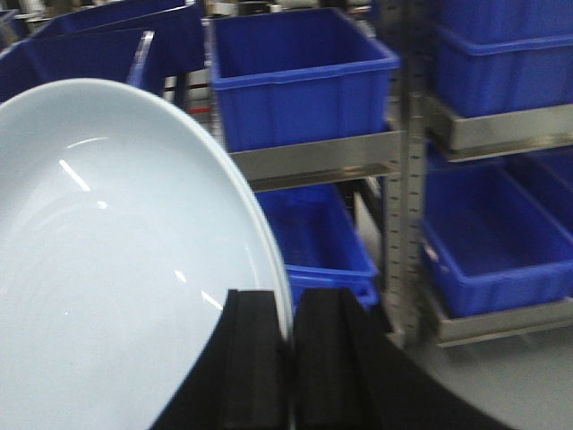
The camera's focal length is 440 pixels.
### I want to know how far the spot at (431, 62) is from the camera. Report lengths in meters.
1.082 meters or so.

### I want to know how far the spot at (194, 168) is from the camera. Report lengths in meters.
0.169 meters or so.

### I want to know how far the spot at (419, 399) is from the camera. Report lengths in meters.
0.070 meters or so.

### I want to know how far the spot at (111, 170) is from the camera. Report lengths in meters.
0.184 meters or so.

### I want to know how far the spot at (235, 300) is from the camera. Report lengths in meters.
0.108 meters or so.

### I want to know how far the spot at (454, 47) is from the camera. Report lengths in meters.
0.998 meters or so.

